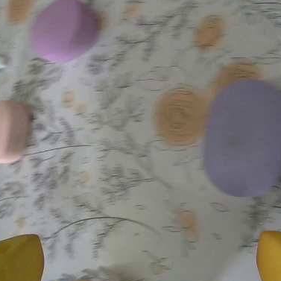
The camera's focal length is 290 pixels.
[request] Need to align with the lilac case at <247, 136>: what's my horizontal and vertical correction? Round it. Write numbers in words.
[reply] right two inches, up zero inches
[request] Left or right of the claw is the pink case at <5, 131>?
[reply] left
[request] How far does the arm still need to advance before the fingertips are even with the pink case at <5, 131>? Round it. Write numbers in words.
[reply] six inches
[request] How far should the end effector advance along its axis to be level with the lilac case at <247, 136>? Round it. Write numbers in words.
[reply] two inches
